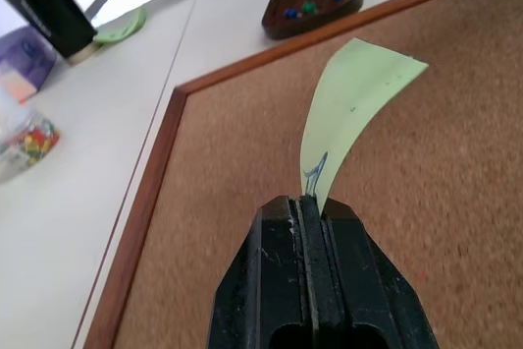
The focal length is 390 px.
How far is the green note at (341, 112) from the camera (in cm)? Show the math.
True span ~ 3.7 cm
Endpoints: (299, 171), (388, 49)
Span in the image = sqrt((388 - 299)**2 + (171 - 49)**2) = 151 px
Depth = focal length * true span / span in the image = 390 * 3.7 / 151 = 9.6 cm
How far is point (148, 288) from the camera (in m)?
0.20
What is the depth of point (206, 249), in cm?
20.0
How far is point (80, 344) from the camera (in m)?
0.20
